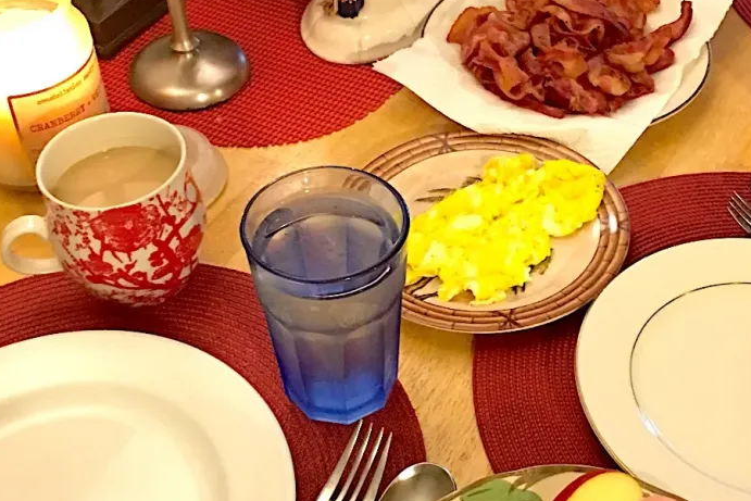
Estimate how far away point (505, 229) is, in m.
0.93
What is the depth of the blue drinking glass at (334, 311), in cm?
79.7
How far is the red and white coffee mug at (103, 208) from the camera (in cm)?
83.5
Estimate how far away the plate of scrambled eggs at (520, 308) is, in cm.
93.0
